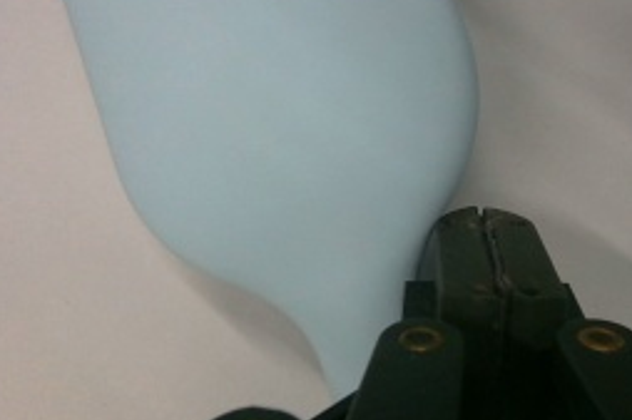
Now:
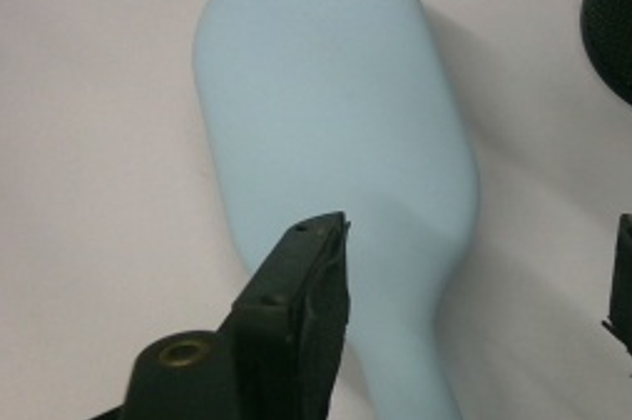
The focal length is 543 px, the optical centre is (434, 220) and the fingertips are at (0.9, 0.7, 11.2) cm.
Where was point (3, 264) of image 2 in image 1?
out of view
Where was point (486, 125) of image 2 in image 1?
[486, 3]
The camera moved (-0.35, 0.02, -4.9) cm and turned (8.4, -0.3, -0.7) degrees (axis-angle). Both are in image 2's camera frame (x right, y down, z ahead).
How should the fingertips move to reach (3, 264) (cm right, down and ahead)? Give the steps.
Same point in image 1: out of view, so can't triangulate
Depth ≈ 19.2 cm
Right of the camera ≈ -15.4 cm
Down from the camera ≈ 1.6 cm
From the fingertips = (right, down, depth) - fingertips = (-15.4, 1.6, 19.2) - (0.9, 0.7, 11.2) = (-16.3, 0.9, 8.0) cm
Is that point where the fingertips would close? no
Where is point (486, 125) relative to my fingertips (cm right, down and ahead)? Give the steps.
Same point in image 1: (486, 3)
Lens distortion: small
With the camera's turn undone = (486, 3) rotated by (-8.4, 0.3, 0.7) degrees = (489, 91)
Shift in y = 91 - 125 = -34 px
Pixels from centre = 91 - 220 = -129 px
Depth = (focal length × move down - pixels from centre × move ahead) / shift = (543 × 0.02 - (-129) × (-4.9)) / (-34) = (10.86 - 632.1) / (-34) = -621.24 / (-34) = 18.3 cm
Right of the camera = (x - centre x) × depth / focal length = (486 - 434) × 18.3 / 543 = 1.8 cm
Down from the camera = (y - centre y) × depth / focal length = (125 - 220) × 18.3 / 543 = -3.2 cm
From the fingertips = (right, down, depth) - fingertips = (1.8, -3.2, 18.3) - (0.9, 0.7, 11.2) = (0.9, -3.9, 7.1) cm
Is that point where the fingertips would close? no
